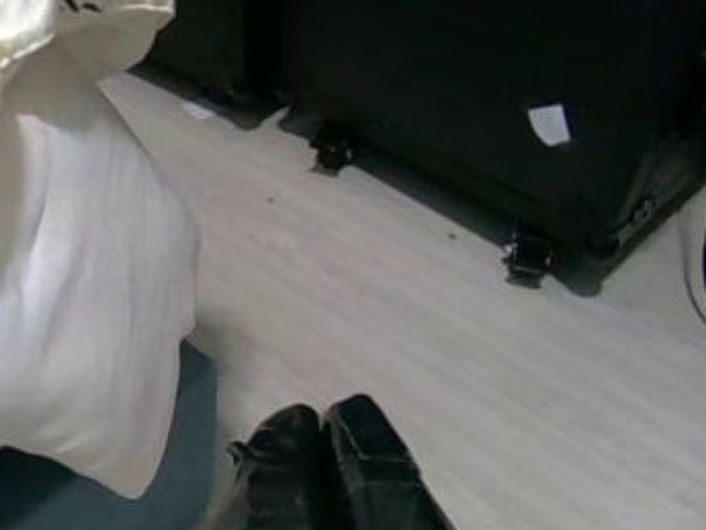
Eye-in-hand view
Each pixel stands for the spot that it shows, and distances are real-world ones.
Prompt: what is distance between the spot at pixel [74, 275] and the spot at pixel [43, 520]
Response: Around 21.0 centimetres, point to point.

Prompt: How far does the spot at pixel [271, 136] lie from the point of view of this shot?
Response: The camera is 117.0 centimetres from the spot at pixel [271, 136].

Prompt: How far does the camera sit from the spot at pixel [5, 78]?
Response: That's 30.0 centimetres.

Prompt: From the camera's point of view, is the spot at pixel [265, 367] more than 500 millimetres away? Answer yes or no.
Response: yes

